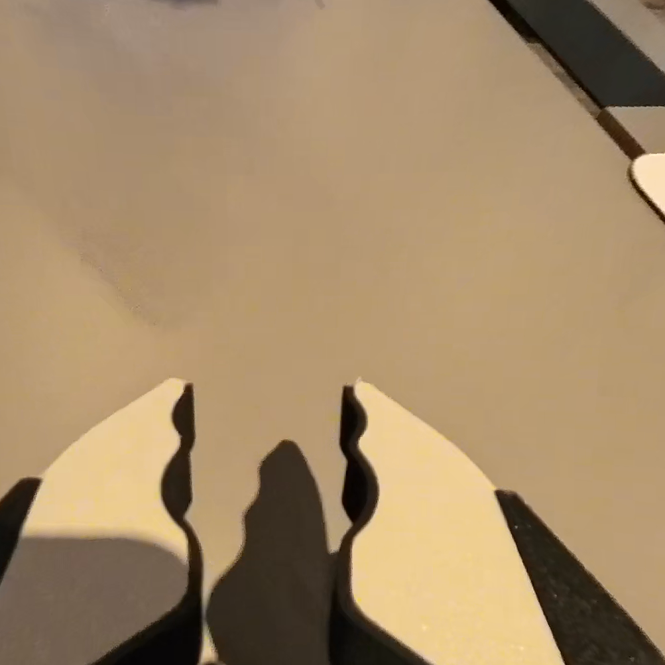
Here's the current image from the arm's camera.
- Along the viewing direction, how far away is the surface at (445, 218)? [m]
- 0.293 metres.
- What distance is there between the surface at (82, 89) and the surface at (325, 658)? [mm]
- 276 millimetres.
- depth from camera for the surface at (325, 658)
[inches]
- 5.7 inches.
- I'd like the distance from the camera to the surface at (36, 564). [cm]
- 6.6 centimetres.
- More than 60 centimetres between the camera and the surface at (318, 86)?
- No.
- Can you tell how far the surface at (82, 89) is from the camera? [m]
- 0.271 metres.
